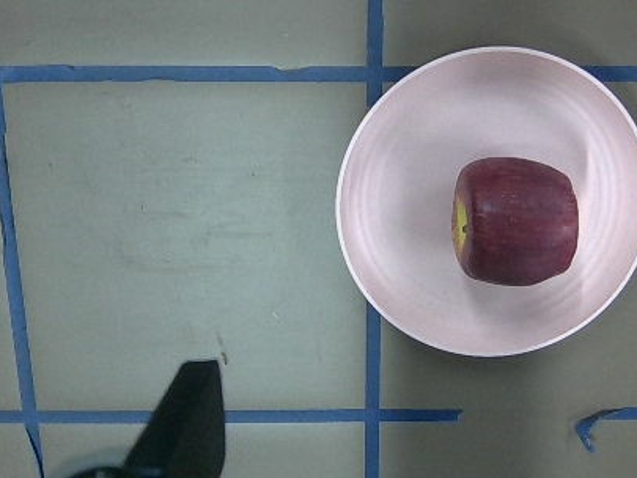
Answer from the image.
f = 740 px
- Tell me if the surface at column 360, row 444 is nearer to the camera than 13 inches. Return JSON.
- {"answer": false}
- Tell me the distance from the camera to the surface at column 96, row 55. (Unit: inches) Return JSON.
- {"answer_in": 18.3}
- I'd like the distance from the camera to the surface at column 530, row 33. (Unit: inches) Return JSON.
- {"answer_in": 17.4}
- From where this photo was taken, how far away is the surface at column 71, row 10 (inches)? Return JSON.
- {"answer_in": 18.1}
- Compute the depth of the surface at column 287, row 134 in camera coordinates. (Unit: inches) Return JSON.
- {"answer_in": 18.6}
- What depth does the camera see the surface at column 246, row 73 at (inches)? Return JSON.
- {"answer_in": 18.2}
